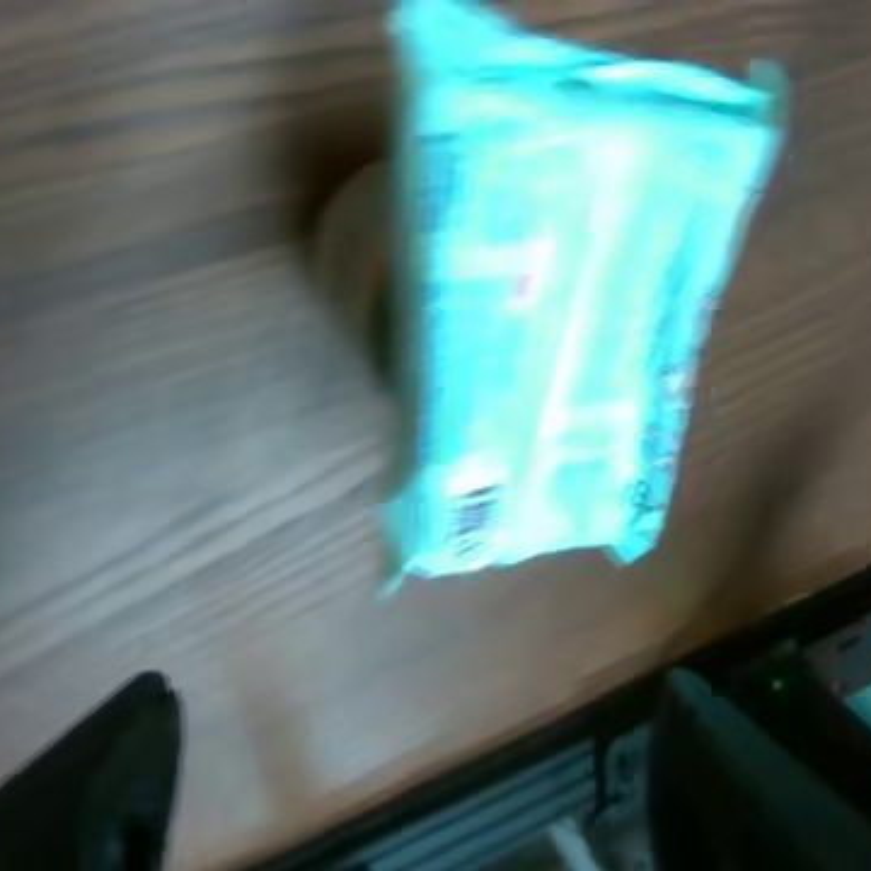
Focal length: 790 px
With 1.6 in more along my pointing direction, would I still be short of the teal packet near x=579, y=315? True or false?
True
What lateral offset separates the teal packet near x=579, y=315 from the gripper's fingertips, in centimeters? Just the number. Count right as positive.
+3.5
